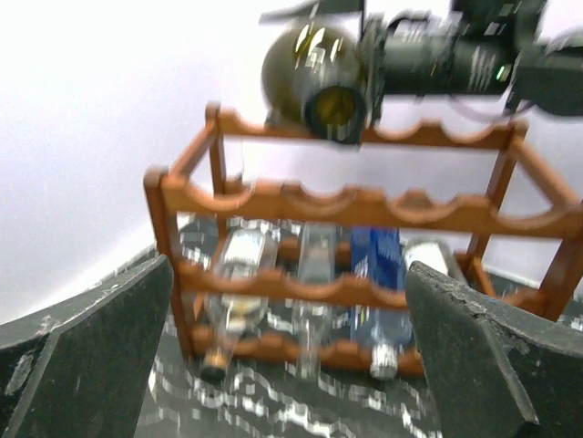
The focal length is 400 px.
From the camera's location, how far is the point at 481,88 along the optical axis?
323 millimetres

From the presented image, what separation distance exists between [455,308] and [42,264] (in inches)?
24.90

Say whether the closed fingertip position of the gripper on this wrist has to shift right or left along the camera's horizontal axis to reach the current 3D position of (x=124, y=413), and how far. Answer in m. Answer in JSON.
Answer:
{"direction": "left", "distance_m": 0.045}

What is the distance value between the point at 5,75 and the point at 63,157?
0.414 feet

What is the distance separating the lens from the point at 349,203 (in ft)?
1.224

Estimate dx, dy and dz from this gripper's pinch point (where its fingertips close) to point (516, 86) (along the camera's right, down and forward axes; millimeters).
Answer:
(175, -121, 151)

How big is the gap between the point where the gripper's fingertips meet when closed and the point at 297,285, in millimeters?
302

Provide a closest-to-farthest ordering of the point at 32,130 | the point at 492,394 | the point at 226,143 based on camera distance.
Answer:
the point at 492,394, the point at 32,130, the point at 226,143

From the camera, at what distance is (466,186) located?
69.1 centimetres

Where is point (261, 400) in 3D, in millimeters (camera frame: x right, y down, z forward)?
(-36, 219, 473)

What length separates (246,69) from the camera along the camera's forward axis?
0.821m

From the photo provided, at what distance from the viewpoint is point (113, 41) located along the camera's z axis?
23.12 inches

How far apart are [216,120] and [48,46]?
9.28 inches

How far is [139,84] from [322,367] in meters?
0.523

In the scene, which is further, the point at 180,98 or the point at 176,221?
the point at 180,98

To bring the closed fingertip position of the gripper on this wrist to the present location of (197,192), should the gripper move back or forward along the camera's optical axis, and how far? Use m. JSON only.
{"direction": "forward", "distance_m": 0.238}

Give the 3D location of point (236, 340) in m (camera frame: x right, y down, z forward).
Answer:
(-0.072, 0.160, 0.517)

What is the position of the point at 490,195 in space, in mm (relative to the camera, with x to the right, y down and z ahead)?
(288, -33, 566)

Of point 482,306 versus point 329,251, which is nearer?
point 482,306

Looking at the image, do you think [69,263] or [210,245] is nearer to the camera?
[69,263]

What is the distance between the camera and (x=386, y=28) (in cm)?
31.3

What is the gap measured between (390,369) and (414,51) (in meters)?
0.346

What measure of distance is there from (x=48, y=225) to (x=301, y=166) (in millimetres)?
491

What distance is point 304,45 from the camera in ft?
0.839

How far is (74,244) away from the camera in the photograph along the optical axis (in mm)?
618

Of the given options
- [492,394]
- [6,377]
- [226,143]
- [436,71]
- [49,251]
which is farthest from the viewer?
[226,143]

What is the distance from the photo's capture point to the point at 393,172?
0.751 metres
